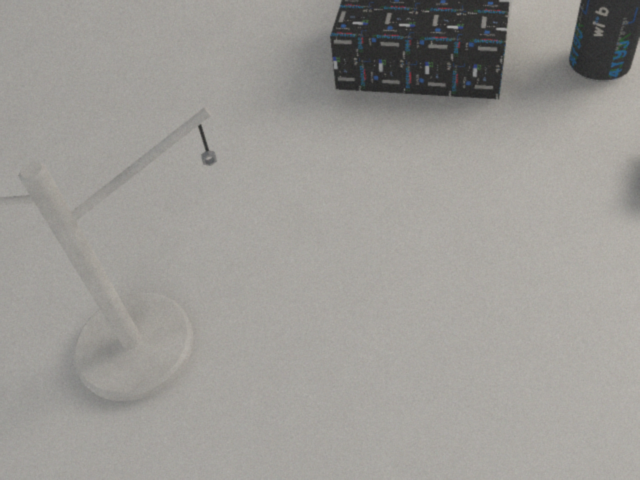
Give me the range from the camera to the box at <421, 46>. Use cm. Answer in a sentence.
The depth is 76.1 cm.
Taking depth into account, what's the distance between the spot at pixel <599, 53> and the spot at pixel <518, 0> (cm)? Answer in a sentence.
I get 17.5 cm.
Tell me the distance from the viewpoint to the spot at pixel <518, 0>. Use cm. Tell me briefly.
Somewhere near 90.1 cm.
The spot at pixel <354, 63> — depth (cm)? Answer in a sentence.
I'd say 79.6 cm.
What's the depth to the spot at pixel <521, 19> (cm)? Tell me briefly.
Approximately 87.7 cm.
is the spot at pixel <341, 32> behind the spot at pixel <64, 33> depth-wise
No.
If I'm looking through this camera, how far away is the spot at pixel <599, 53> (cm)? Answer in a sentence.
It's roughly 76.6 cm from the lens.
